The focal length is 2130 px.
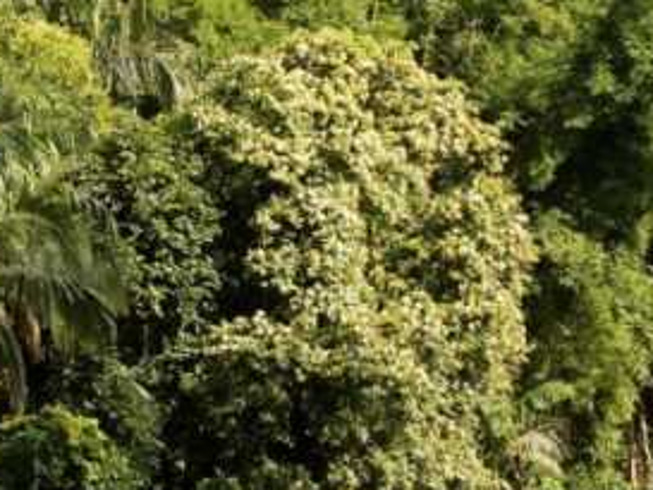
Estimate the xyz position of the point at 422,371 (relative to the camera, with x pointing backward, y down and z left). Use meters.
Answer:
(-24.00, 1.41, -1.06)

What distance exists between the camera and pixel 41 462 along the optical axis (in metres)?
23.3

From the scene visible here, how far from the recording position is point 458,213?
25.9 m

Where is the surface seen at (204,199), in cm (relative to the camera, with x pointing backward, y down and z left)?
(-2482, -53, 142)

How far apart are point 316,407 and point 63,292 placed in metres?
3.41

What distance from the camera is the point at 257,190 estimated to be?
2524 cm

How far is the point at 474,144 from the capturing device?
2696cm

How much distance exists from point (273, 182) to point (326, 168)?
0.65 m

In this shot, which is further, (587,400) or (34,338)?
(587,400)

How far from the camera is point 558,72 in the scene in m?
30.7

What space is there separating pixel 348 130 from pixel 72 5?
17.4ft

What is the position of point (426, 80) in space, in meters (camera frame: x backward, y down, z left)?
(-26.90, -2.07, -1.26)

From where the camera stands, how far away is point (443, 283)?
2594 centimetres

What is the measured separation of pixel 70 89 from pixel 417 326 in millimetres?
4961

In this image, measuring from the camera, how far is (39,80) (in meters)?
24.8

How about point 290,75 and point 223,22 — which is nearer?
point 290,75

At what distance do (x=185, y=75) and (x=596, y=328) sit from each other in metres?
6.92

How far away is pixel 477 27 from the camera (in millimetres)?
32501

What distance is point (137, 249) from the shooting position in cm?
2455

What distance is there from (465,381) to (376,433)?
2046mm

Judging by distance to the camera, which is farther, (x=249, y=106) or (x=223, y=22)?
(x=223, y=22)
